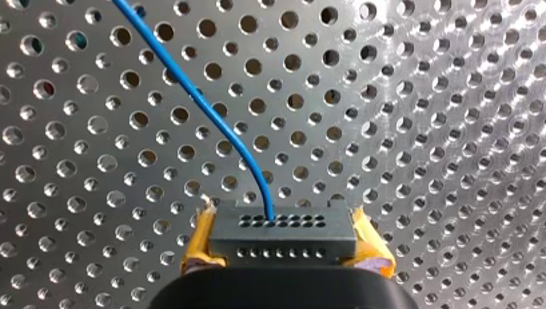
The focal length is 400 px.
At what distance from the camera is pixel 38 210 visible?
0.701ft

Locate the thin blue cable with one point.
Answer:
(216,122)

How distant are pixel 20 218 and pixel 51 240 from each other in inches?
0.79

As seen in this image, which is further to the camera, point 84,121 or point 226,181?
point 226,181

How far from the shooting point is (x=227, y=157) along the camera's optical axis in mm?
216

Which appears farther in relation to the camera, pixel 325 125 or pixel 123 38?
pixel 325 125

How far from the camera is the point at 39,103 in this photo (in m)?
0.195

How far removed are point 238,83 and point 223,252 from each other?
11.2 cm

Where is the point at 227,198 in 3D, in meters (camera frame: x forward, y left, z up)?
(0.223, 0.025, -0.025)

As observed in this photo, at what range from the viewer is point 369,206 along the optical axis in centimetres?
23.7

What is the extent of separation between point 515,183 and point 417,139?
74 millimetres

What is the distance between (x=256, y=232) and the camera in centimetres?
11.4

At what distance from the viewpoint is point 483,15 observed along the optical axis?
21.3 cm

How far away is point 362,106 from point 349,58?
1.06 inches

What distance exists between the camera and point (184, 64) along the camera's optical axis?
0.653 feet

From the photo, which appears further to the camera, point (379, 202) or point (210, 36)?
point (379, 202)

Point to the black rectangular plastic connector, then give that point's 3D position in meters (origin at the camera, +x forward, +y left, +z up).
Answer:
[283,229], at (0.114, -0.003, -0.021)

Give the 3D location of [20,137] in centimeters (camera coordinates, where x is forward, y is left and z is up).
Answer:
(20.2, 12.6, 0.9)

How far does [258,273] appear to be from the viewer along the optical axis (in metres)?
0.081
